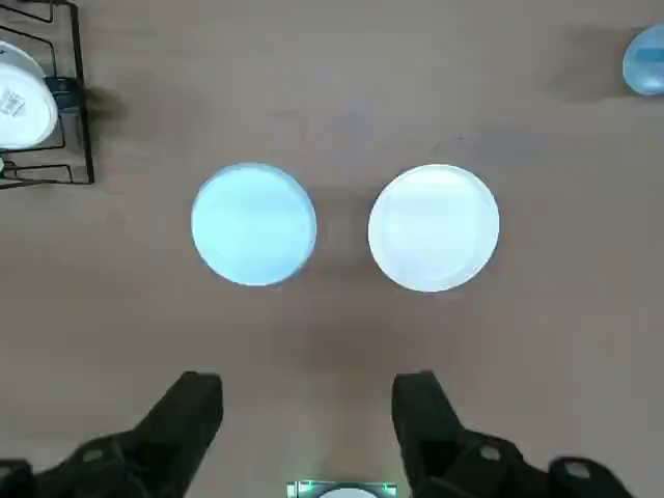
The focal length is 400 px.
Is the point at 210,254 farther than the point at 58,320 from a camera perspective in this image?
No

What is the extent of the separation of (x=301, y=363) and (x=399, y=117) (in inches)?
15.86

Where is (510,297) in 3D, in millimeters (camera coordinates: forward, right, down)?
(611, 268, 67)

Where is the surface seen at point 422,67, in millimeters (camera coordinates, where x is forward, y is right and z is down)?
(520, 114, -242)

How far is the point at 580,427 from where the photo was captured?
0.683m

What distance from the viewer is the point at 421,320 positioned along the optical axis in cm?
62.4

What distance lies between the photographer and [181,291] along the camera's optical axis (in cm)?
61.5

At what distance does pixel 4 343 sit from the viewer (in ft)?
2.112

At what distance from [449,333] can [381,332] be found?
0.108 meters

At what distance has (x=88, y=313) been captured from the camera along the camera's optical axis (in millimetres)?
627

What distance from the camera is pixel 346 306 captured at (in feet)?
2.030

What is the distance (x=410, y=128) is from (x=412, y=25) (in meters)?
0.126

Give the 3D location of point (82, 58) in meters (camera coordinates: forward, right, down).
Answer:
(0.522, -0.331, -0.256)

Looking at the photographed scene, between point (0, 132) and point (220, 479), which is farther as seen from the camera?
point (220, 479)

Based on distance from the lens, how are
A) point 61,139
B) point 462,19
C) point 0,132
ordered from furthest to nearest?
point 61,139
point 462,19
point 0,132

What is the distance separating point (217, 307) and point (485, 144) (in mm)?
458

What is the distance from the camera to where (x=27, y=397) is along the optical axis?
2.210ft

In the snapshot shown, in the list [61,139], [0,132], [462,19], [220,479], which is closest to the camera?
[0,132]

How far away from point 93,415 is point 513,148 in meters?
0.793

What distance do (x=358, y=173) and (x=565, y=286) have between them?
36.0 cm

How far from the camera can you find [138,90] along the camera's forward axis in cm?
53.2

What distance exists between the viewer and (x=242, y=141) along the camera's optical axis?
550 mm

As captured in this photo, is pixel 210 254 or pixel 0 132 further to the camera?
pixel 210 254
